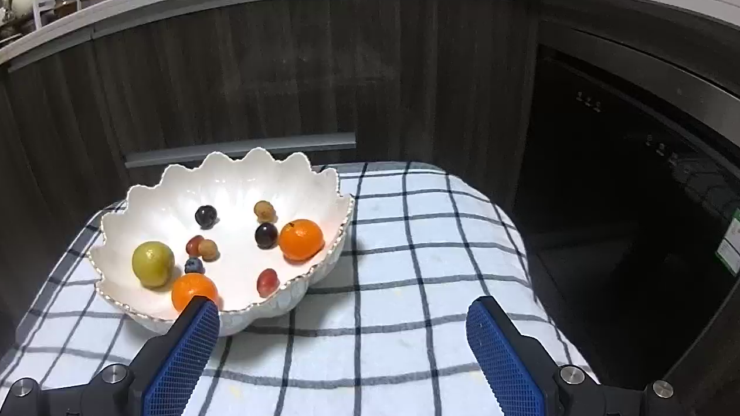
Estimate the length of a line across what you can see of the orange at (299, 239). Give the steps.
Real size ≈ 4.5 cm
Endpoints: (281, 249), (320, 229)
Apparent size = sqrt((320 - 281)^2 + (249 - 229)^2) = 44 px
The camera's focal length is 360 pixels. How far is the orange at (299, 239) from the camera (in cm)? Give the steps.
Depth = focal length * real size / apparent size = 360 * 4.5 / 44 = 36.8 cm
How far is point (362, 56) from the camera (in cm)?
69.6
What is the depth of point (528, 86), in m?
0.703
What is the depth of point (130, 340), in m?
0.290
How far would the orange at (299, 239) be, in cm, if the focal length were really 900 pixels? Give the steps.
Depth = focal length * real size / apparent size = 900 * 4.5 / 44 = 92.0 cm
